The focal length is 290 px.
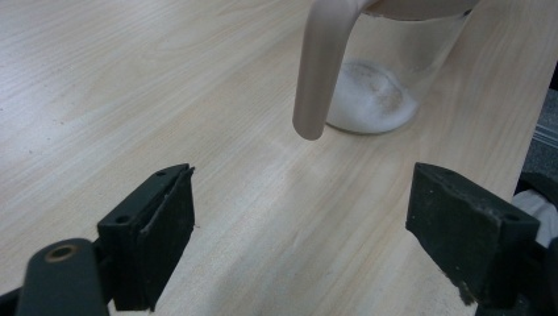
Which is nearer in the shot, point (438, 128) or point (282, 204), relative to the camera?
point (282, 204)

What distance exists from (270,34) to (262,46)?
19 millimetres

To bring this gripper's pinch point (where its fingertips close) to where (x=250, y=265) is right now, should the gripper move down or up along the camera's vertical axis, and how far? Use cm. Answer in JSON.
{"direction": "down", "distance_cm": 4.3}

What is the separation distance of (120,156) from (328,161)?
125 millimetres

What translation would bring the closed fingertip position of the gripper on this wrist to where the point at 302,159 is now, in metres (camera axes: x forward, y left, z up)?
(0.059, -0.004, 0.006)

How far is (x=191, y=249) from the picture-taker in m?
0.14

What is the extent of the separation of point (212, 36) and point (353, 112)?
0.487 feet

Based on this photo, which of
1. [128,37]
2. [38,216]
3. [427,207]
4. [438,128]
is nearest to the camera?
[427,207]

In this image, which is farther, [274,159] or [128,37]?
[128,37]

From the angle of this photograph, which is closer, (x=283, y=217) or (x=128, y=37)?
(x=283, y=217)

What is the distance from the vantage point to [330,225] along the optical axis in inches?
5.83

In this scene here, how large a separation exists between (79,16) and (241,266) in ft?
0.90

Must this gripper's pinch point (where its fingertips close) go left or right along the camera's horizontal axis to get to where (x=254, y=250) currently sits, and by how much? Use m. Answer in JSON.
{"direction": "left", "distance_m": 0.022}

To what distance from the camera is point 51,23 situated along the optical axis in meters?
0.25

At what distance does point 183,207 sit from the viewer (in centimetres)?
8.9

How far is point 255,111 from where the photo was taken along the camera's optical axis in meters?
0.20

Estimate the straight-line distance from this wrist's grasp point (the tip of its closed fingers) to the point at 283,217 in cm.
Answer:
4.4

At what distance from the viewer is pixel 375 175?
0.548 ft

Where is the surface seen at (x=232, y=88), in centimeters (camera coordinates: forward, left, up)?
(20.8, 3.4, 5.0)

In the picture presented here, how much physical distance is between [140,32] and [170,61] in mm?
53

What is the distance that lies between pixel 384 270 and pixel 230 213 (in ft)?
0.27

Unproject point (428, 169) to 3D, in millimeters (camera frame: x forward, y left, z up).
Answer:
(87, -46, -3)

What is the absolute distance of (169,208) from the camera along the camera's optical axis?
0.08 metres

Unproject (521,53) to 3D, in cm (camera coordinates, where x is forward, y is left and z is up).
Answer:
(24.5, -21.0, 9.1)

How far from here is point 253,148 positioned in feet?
0.58

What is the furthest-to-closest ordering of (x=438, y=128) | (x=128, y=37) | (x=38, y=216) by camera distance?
(x=128, y=37), (x=438, y=128), (x=38, y=216)

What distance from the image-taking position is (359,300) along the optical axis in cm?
12.7
